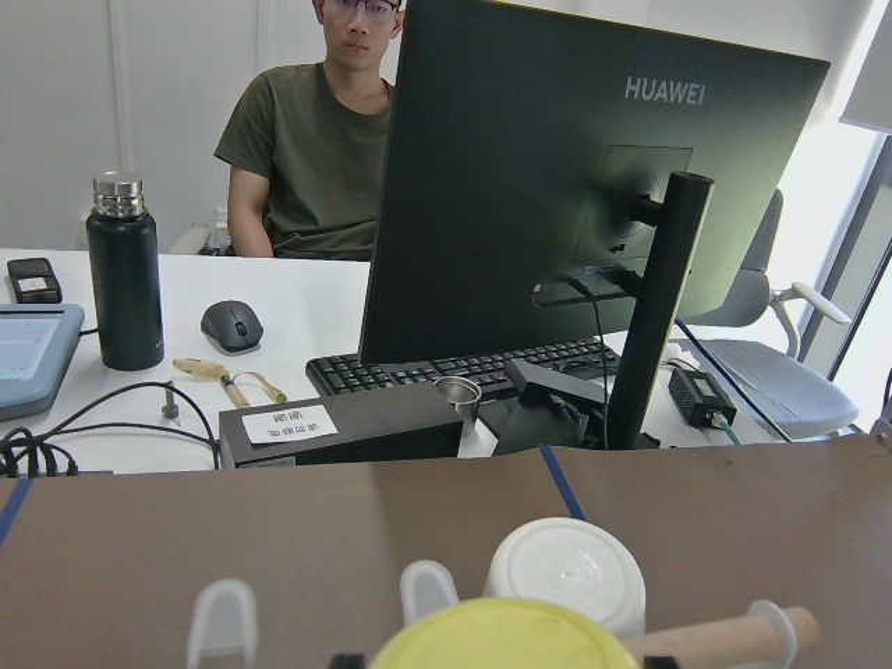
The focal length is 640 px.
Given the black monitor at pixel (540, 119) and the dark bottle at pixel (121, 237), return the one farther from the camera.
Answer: the dark bottle
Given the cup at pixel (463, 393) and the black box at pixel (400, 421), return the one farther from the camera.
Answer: the cup
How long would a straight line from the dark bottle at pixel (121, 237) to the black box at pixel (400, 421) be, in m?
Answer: about 0.368 m
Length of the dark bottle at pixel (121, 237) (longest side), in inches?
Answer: about 9.1 in
